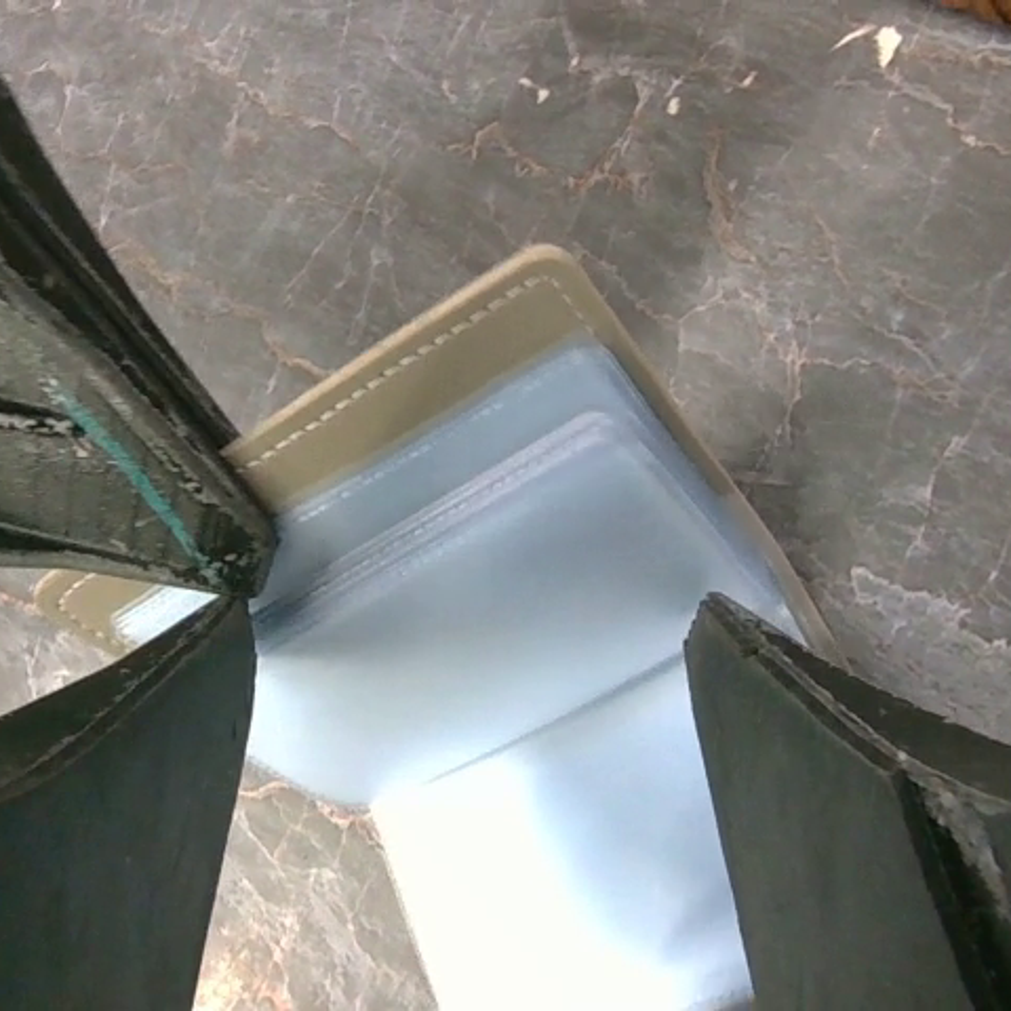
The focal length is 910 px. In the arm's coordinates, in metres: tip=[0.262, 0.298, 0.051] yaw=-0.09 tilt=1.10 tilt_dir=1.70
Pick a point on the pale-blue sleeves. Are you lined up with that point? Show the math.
Pale-blue sleeves: pixel (519, 611)
Where the gripper would land, going straight down: (472, 610)
Error right in the image ≈ 0.008 m
Error up in the image ≈ -0.001 m
Image right, in the arm's axes = (cos(yaw), sin(yaw)) = (cos(-0.09), sin(-0.09)) = (0.996, -0.090)
Image up, in the arm's axes = (-sin(yaw), cos(yaw)) = (0.090, 0.996)
Move = error right × image right + error up × image up = 0.008 × (0.996, -0.090) + (-0.001) × (0.090, 0.996) = (0.008, -0.002) m
Target = tip + move = (0.262, 0.298) + (0.008, -0.002) = (0.270, 0.296) m
Distance to move = √(0.008² + (-0.002)²) = 0.008 m
Lined up (within 0.02 m)? 0.008 < 0.02, so yes
